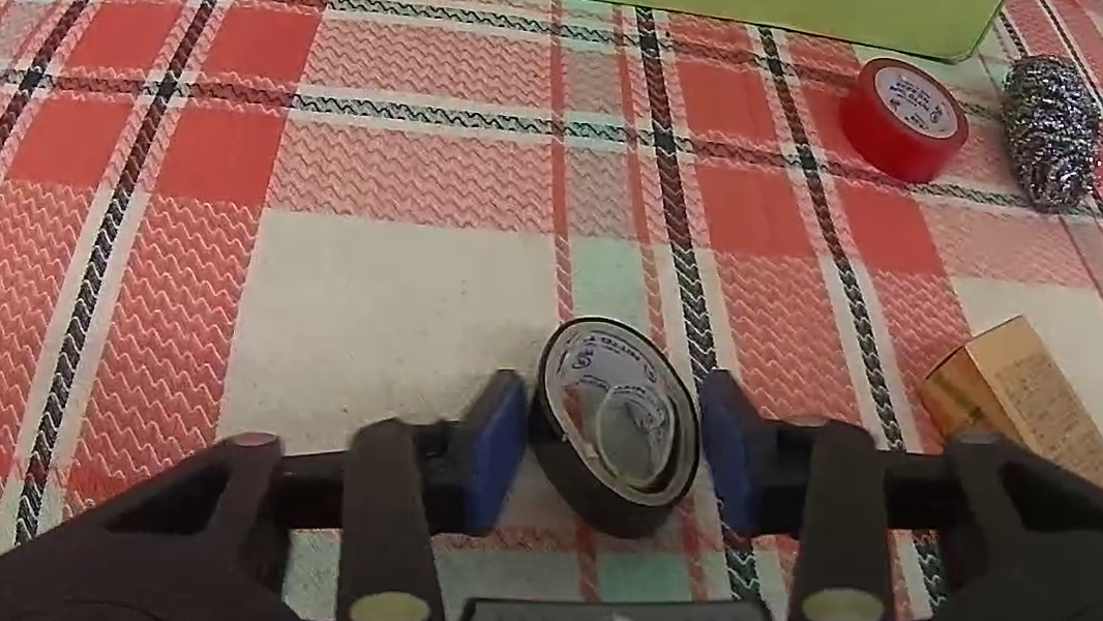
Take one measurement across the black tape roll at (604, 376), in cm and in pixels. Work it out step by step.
Physical size ~ 3.5 cm
Opposite edges: (552, 484), (671, 365)
Size in the image = sqrt((671 - 552)**2 + (484 - 365)**2) = 168 px
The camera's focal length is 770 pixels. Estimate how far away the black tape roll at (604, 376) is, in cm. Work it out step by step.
Distance = focal length * physical size / size in the image = 770 * 3.5 / 168 = 16.0 cm
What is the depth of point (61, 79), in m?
0.19
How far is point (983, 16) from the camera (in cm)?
29.8
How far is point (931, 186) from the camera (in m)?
0.26
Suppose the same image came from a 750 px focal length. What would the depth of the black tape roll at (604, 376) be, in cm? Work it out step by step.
Distance = focal length * physical size / size in the image = 750 * 3.5 / 168 = 15.6 cm
